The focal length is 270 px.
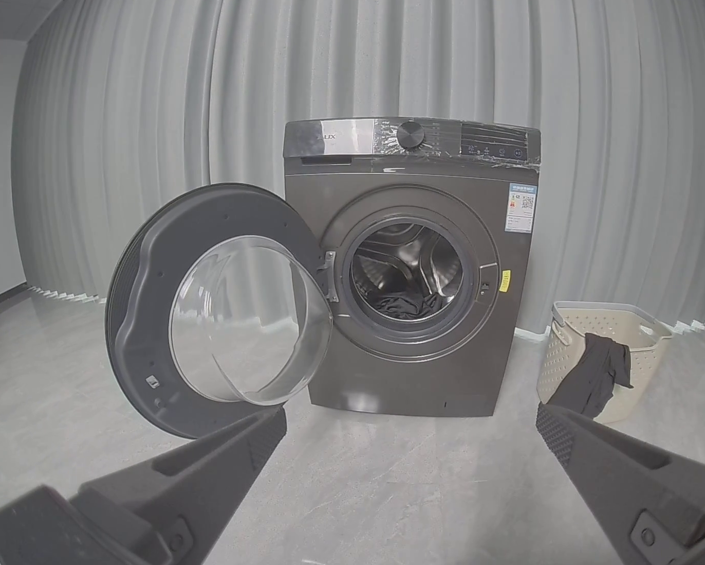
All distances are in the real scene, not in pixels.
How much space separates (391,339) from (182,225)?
54.2 centimetres

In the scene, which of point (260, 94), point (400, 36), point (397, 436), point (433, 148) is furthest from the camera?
point (260, 94)

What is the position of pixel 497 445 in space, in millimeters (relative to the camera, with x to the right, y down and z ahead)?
(403, 488, 633)

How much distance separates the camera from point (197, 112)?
1085mm

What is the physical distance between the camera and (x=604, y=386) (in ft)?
1.581

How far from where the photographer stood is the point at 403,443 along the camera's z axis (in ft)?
2.306

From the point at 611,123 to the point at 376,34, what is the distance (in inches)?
43.91

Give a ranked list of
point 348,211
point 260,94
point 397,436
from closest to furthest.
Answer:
point 348,211 → point 397,436 → point 260,94

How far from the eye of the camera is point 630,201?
31.35 inches

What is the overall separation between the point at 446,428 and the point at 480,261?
1.738ft

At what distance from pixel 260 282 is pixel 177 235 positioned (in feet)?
3.291

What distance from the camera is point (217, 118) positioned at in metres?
1.081

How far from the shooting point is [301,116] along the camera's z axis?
3.479 ft

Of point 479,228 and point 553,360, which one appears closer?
point 479,228

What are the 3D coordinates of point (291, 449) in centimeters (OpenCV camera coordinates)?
(-19.3, 48.1, 70.8)

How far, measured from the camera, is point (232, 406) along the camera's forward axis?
1.478 feet

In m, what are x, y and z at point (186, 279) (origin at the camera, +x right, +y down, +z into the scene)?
(-0.240, -0.004, 0.363)

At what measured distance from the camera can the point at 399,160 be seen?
1.750 feet

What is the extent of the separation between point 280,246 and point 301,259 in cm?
6.3

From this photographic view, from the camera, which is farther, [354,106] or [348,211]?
[354,106]

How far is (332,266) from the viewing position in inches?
26.23

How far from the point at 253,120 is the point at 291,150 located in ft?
2.403

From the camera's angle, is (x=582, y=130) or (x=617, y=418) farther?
(x=582, y=130)
